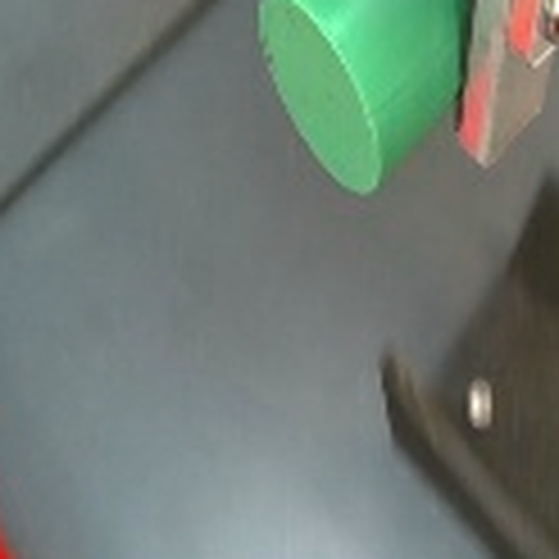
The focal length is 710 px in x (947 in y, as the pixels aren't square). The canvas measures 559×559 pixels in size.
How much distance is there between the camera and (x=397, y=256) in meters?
0.332

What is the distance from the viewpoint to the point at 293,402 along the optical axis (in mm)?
320

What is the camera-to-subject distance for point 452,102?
137 mm

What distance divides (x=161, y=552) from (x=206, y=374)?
0.191ft

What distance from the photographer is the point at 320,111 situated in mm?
139

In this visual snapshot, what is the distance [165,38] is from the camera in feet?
1.302

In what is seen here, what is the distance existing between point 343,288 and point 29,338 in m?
0.149

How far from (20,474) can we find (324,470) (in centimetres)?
13.4

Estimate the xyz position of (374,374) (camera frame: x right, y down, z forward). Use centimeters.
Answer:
(4.3, 3.1, 31.6)

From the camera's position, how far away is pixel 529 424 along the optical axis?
11.29 inches

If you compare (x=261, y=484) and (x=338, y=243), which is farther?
(x=338, y=243)

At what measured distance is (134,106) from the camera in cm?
39.0

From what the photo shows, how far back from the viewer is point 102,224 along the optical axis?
370 millimetres

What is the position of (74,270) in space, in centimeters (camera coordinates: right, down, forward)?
(-9.8, -0.4, 36.4)

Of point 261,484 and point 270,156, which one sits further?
point 270,156

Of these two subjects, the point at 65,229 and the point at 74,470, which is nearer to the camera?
the point at 74,470

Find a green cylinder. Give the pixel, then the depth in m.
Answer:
[384,15], 0.123 m

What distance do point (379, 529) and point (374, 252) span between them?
0.095 m
